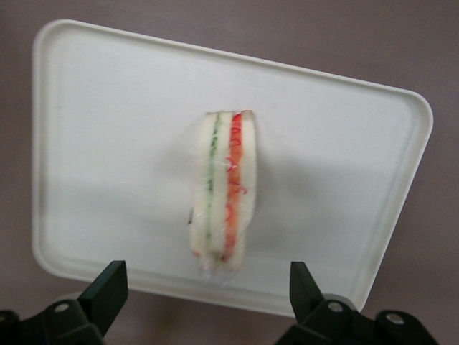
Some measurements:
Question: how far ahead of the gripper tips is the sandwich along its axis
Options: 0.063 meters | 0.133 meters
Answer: 0.063 meters

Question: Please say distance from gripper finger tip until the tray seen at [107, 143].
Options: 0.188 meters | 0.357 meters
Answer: 0.188 meters

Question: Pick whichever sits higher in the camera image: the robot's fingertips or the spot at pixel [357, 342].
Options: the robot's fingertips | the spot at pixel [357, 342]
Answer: the robot's fingertips

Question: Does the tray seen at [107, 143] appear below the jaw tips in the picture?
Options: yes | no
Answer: no

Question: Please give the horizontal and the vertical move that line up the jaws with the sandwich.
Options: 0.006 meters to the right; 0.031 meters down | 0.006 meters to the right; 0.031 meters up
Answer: 0.006 meters to the right; 0.031 meters up

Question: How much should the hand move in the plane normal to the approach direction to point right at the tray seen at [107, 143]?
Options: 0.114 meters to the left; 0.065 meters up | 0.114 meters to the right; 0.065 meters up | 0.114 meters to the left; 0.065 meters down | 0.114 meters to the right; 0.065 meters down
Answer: 0.114 meters to the left; 0.065 meters up

